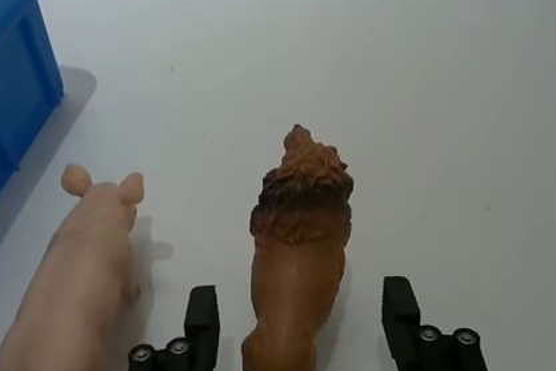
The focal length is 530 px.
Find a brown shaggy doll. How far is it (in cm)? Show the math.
Position in the image: (300, 247)
Endpoints: (252, 265), (344, 271)
Size in pixels = √((344 - 252)² + (271 - 265)²) = 92 px
Actual size ≈ 2.9 cm
Depth = focal length · actual size / size in pixels = 530 · 2.9 / 92 = 16.7 cm
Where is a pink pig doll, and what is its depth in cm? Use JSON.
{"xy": [82, 300], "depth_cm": 16.0}
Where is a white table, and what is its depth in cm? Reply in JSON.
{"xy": [555, 112], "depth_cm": 30.0}
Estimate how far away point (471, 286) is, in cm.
22.4
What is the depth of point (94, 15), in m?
0.333
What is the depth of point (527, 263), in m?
0.234
